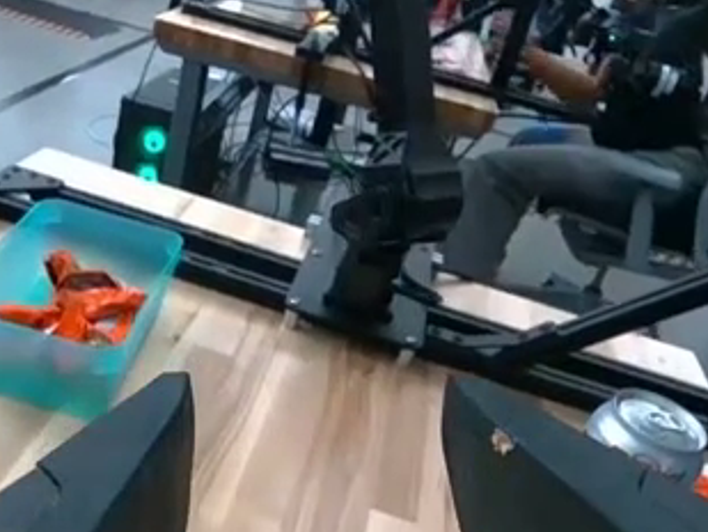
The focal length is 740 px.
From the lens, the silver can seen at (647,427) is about 45.5 centimeters away.
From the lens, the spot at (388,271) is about 66.5 centimeters away.
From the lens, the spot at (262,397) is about 56.9 centimeters away.
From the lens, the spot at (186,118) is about 181.7 centimeters away.
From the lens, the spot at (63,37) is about 430.9 centimeters away.
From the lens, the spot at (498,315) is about 78.1 centimeters away.
